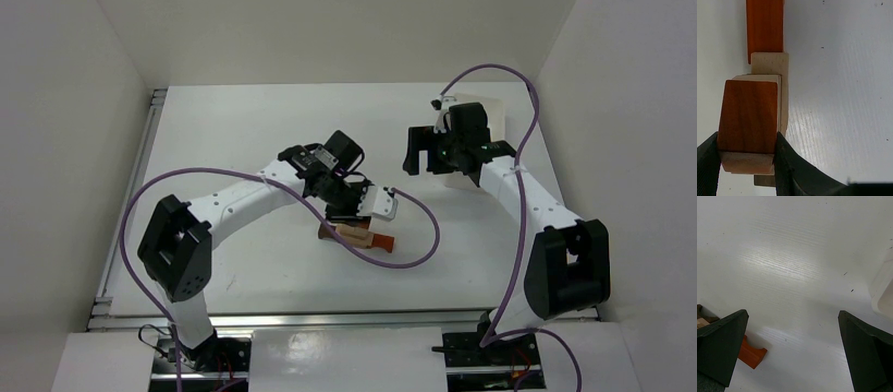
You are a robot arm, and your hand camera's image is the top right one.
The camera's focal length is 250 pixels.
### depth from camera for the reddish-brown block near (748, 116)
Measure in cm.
13.0

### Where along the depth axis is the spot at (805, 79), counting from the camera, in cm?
24.7

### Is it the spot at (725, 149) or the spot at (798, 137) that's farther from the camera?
spot at (798, 137)

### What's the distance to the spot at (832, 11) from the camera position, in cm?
23.2

